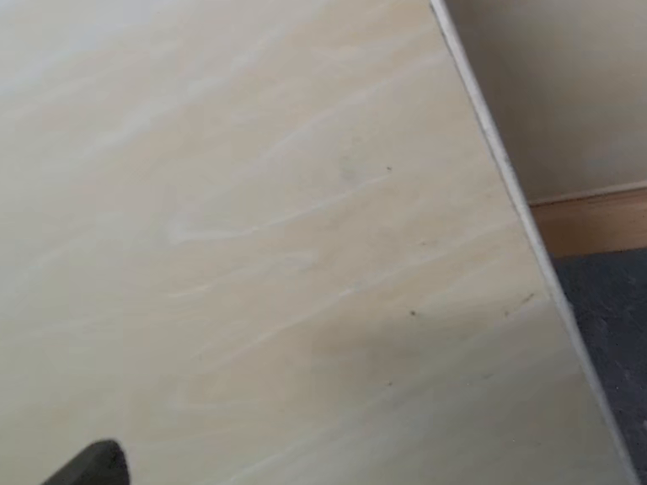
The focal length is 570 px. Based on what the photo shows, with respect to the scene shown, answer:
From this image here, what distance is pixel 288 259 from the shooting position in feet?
0.494

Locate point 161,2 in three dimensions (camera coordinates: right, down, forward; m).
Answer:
(-0.037, -0.053, 0.133)

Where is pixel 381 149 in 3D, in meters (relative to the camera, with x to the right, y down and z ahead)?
(0.015, -0.022, 0.138)

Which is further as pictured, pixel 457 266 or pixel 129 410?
pixel 129 410

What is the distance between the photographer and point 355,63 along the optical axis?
5.19 inches

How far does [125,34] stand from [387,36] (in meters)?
0.061

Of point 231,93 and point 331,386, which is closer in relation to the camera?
point 231,93

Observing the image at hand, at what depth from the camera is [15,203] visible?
0.506 ft

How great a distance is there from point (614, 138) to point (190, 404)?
0.182 metres

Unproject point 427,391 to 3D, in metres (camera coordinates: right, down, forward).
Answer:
(0.030, 0.038, 0.162)

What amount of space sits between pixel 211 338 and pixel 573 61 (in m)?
0.166

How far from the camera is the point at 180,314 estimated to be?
159 millimetres

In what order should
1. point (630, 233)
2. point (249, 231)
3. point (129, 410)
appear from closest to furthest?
point (249, 231) → point (129, 410) → point (630, 233)

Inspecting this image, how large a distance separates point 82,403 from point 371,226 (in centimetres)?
9.2

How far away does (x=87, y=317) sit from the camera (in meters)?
0.162

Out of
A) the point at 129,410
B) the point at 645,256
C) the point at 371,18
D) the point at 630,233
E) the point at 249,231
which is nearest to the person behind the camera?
the point at 371,18

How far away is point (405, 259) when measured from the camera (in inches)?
5.81

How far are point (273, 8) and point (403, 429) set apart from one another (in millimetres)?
112

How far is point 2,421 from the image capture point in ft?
0.575

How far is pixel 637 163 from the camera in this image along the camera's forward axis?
217 mm

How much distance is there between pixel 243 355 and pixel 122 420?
38mm

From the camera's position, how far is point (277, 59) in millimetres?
134
